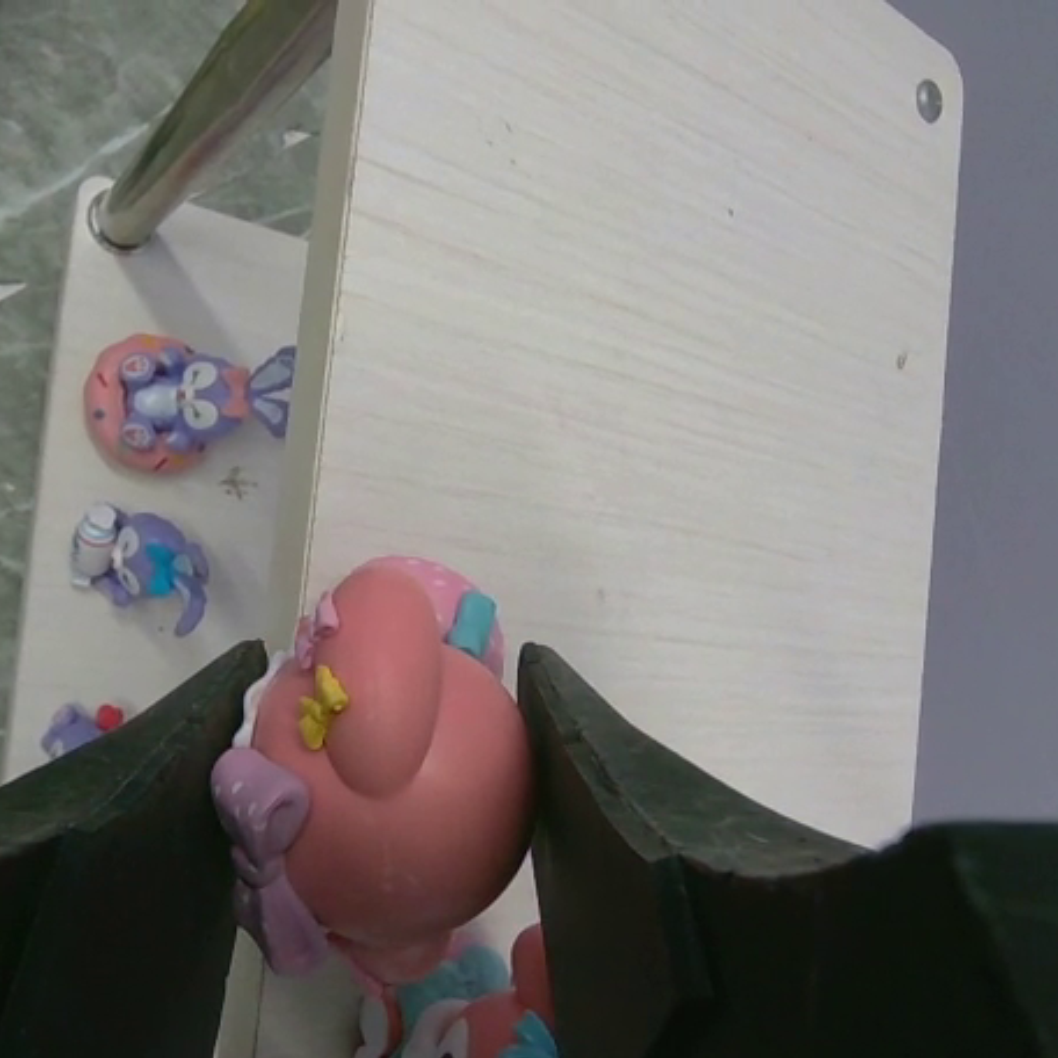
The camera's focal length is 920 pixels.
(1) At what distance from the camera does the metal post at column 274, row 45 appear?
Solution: approximately 25.3 cm
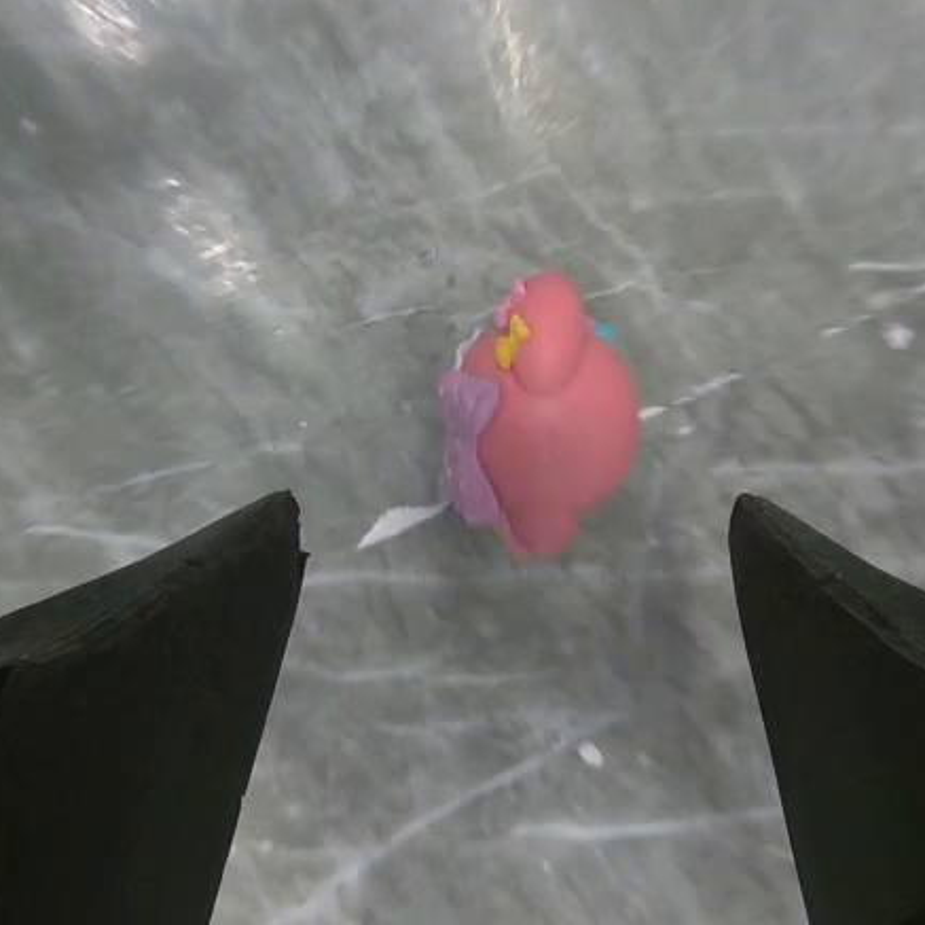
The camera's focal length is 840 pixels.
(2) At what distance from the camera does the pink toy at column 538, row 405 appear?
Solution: approximately 15.6 cm
